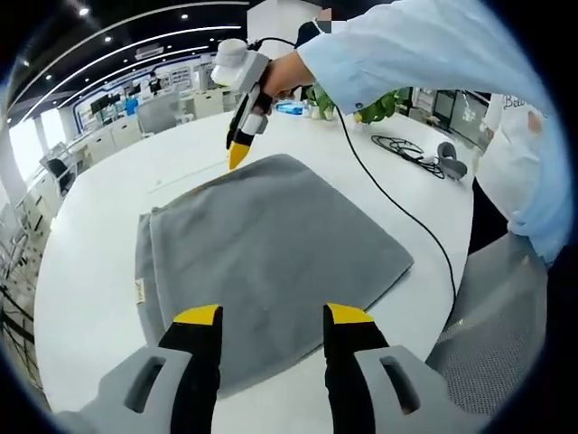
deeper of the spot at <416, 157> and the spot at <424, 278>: The spot at <416, 157>.
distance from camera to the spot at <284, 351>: 7 inches.
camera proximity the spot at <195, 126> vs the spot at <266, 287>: The spot at <266, 287>.
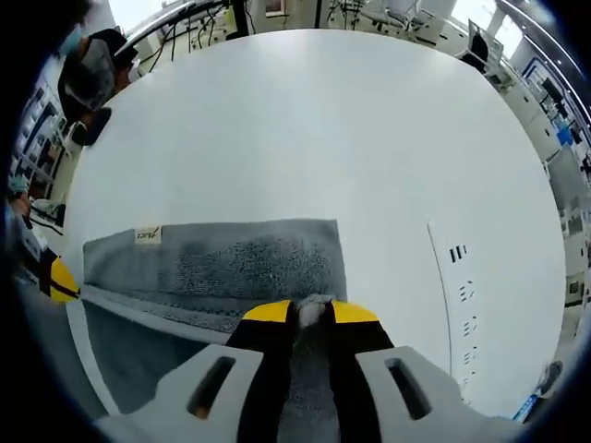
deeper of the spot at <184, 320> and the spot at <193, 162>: The spot at <193, 162>.
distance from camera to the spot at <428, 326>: 5 inches.
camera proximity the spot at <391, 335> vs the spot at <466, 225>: The spot at <391, 335>.
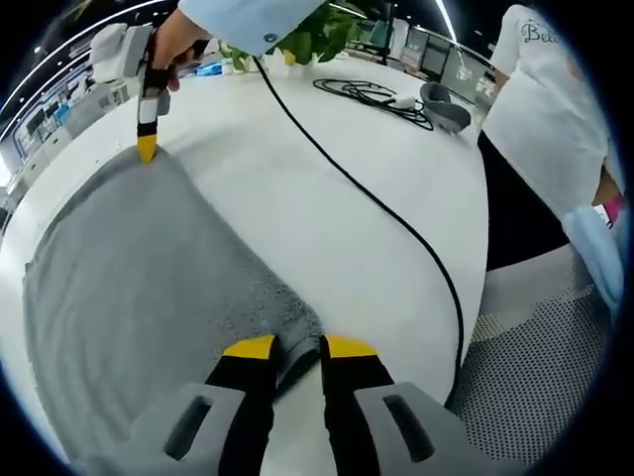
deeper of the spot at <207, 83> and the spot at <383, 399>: The spot at <207, 83>.
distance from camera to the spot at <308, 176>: 8 inches.
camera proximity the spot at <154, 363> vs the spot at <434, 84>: The spot at <154, 363>.
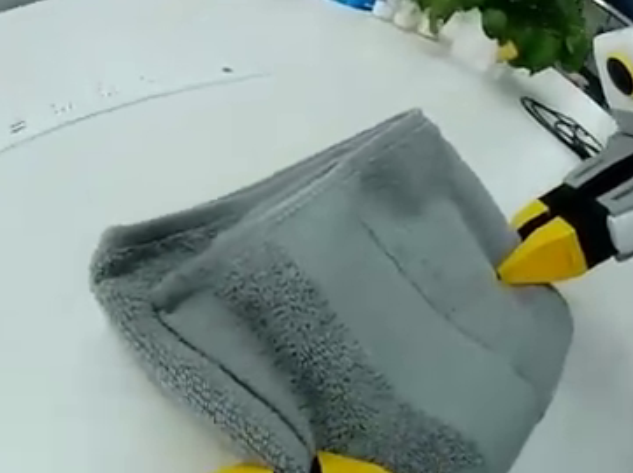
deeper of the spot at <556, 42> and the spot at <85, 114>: The spot at <556, 42>.
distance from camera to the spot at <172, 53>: 14 inches.
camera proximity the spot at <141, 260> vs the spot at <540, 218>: The spot at <141, 260>.
